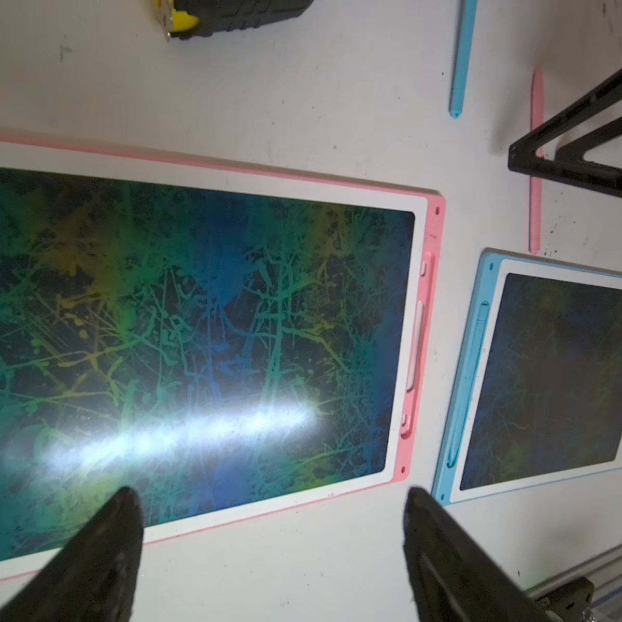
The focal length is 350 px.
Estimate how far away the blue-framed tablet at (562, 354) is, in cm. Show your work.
Actual span: about 18.9 cm
Opposite edges: (535, 484), (580, 268)
Span in the image = sqrt((580 - 535)^2 + (484 - 268)^2) = 221 px
Depth = focal length * actual span / span in the image = 350 * 18.9 / 221 = 29.9 cm
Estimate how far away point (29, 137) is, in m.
0.141
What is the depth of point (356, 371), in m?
0.224
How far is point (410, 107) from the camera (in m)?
0.206
